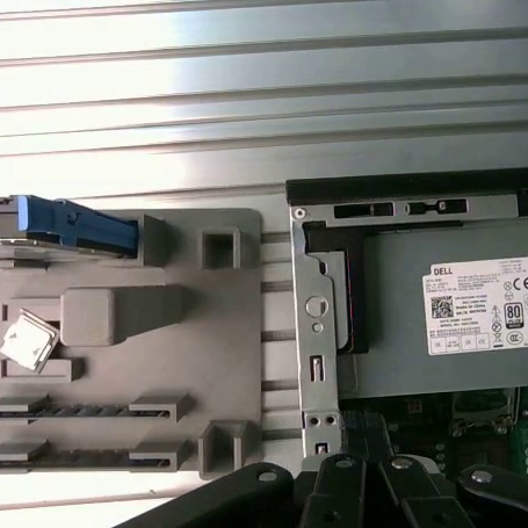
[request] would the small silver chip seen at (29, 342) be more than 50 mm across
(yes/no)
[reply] no
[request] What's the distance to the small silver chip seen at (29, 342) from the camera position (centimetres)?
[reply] 34.9 cm
